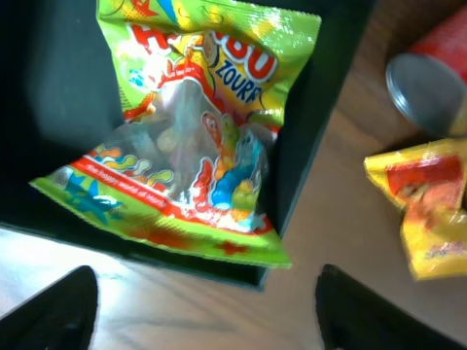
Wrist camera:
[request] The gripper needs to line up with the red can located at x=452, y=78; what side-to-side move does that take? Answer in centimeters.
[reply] Roughly 13.9 cm right for the red can located at x=452, y=78.
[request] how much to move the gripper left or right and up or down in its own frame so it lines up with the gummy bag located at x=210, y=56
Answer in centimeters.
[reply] The sideways and vertical offset from the gripper's axis to the gummy bag located at x=210, y=56 is 0.4 cm right and 5.7 cm up.
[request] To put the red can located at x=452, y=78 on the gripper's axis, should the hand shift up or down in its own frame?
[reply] In gripper coordinates, the vertical direction toward the red can located at x=452, y=78 is up.
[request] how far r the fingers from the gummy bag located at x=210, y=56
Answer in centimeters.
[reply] The fingertips are 13.6 cm from the gummy bag located at x=210, y=56.
